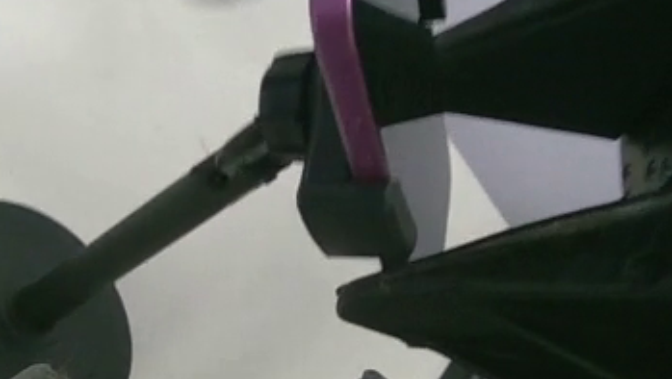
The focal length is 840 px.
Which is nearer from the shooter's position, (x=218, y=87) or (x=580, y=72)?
(x=580, y=72)

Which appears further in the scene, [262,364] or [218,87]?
[218,87]

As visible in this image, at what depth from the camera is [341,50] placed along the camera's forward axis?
15.7cm

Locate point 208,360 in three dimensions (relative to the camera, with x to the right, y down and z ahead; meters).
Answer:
(-0.066, 0.088, 0.418)

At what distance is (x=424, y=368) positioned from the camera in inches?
22.19

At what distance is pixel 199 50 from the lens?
54.3 centimetres

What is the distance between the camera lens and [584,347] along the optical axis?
0.198m

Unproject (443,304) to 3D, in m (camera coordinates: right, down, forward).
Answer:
(0.026, 0.028, 0.206)

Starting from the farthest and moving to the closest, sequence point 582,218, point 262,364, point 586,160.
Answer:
1. point 586,160
2. point 262,364
3. point 582,218

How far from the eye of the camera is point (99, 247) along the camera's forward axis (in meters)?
0.296

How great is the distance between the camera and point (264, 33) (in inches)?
24.17

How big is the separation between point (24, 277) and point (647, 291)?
0.260 m

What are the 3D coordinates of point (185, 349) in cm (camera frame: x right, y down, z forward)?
(-7.6, 8.0, 41.0)

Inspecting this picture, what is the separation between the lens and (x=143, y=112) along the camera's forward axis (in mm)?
472

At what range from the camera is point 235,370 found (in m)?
0.430

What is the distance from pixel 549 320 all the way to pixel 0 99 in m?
0.303

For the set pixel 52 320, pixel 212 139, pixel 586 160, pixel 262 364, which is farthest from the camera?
pixel 586 160

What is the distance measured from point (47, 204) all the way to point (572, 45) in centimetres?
25.2

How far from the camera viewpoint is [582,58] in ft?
0.816

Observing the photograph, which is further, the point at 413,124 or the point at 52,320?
the point at 52,320

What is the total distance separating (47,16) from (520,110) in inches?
11.51

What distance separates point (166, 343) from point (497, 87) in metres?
0.221

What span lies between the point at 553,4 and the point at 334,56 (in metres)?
0.103
